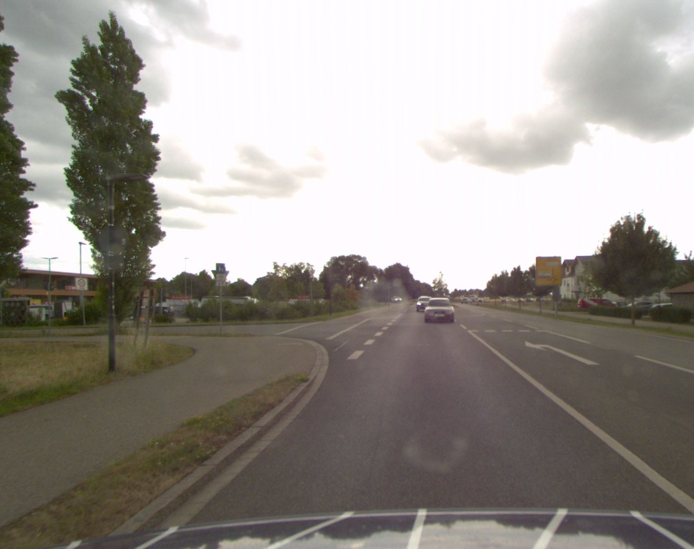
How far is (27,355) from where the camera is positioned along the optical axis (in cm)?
1593

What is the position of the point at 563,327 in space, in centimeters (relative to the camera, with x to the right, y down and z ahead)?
(1033, 251, 1801)

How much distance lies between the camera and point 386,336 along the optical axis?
17.1 m

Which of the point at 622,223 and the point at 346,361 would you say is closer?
the point at 346,361

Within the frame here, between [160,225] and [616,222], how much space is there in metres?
26.9

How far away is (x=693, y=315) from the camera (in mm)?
27716

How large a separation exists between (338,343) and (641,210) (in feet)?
74.8

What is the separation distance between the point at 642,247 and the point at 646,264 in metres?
1.23

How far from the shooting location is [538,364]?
870cm

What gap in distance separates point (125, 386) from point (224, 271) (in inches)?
440

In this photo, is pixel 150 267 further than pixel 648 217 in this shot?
No

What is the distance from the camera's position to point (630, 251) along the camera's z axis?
22.7m

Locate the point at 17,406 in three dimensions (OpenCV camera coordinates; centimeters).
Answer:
(-495, 209, 738)

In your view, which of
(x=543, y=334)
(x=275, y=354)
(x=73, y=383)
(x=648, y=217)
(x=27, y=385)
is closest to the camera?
(x=73, y=383)

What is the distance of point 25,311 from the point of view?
34358 mm

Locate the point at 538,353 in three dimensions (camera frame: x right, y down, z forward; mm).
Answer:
(5196, 2130, 10318)

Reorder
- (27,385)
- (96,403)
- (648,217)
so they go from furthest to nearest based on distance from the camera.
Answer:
(648,217)
(27,385)
(96,403)

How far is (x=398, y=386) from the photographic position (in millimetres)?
7608

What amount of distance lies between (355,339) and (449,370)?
25.5ft

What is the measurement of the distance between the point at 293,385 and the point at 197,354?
6696mm

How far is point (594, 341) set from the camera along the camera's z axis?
41.0ft

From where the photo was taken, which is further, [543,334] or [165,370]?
[543,334]

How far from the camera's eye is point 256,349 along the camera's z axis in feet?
47.6
